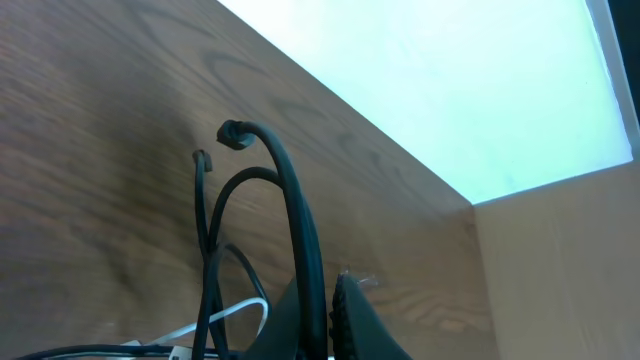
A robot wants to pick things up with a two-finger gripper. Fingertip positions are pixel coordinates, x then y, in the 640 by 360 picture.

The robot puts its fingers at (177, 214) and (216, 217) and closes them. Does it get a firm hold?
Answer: Yes

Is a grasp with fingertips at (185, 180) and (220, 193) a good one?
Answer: No

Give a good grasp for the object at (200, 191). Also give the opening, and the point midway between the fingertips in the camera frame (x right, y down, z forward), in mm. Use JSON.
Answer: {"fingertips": [[181, 214], [213, 216]], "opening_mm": 32, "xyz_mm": [-123, 35, 319]}

